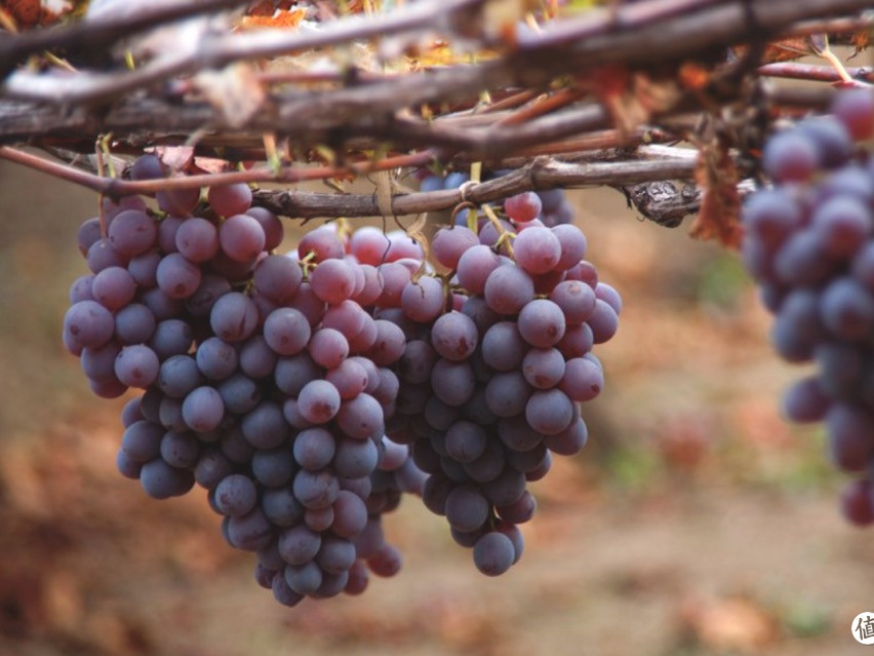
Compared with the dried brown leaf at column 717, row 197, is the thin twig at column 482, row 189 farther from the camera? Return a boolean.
True

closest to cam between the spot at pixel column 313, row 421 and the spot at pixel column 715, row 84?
The spot at pixel column 715, row 84

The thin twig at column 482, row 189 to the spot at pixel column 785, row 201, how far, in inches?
7.6 inches

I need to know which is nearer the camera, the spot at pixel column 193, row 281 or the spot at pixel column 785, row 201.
The spot at pixel column 785, row 201

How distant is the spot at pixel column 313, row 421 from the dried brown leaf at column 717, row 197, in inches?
7.4 inches

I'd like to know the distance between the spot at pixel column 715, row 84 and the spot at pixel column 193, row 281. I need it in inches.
9.0 inches

